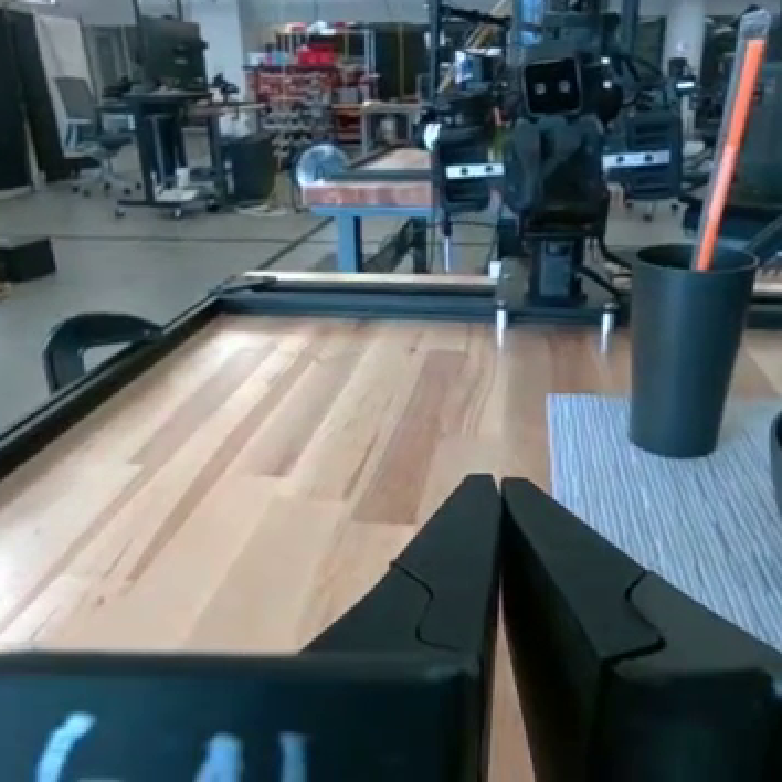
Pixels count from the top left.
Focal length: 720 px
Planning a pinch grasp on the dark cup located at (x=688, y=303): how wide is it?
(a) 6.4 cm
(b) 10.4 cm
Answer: a
